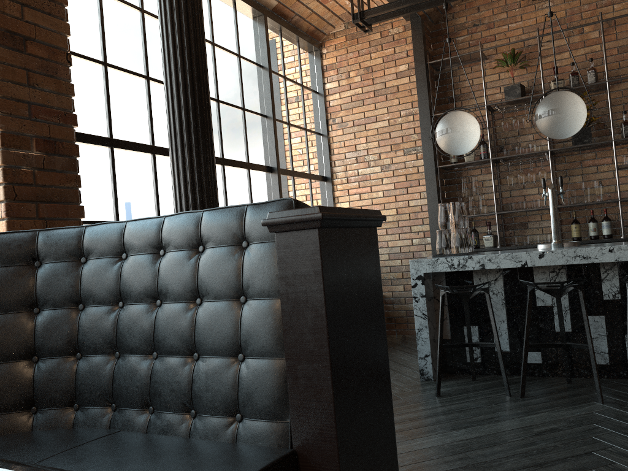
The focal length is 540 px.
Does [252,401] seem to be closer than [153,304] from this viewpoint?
Yes

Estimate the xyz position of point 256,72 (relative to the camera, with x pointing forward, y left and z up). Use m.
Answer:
(5.35, 0.57, 1.60)

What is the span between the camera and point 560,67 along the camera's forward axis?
5717 millimetres

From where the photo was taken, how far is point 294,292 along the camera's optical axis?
1.50 m

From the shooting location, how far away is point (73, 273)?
6.55ft

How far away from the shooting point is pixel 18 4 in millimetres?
2913

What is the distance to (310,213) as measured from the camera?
1447 millimetres

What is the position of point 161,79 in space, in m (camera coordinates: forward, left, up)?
(4.15, 1.16, 1.19)

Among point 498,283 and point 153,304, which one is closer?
point 153,304

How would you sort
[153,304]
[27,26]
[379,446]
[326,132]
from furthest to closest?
[326,132] → [27,26] → [153,304] → [379,446]

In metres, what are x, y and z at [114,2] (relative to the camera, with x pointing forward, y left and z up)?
(3.80, 1.39, 1.62)

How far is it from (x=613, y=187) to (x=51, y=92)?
16.8 feet

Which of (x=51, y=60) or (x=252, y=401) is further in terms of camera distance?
(x=51, y=60)

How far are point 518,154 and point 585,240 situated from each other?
110 centimetres

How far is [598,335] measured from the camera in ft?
12.1

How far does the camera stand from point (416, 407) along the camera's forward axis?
3405 millimetres

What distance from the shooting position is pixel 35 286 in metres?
2.00

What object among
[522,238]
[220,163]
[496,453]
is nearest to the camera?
[496,453]

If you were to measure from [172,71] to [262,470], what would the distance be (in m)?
1.76

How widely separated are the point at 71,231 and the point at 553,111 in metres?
3.20

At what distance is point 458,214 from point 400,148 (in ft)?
6.80

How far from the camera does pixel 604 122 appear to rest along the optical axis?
18.1ft

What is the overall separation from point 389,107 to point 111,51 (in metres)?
3.30
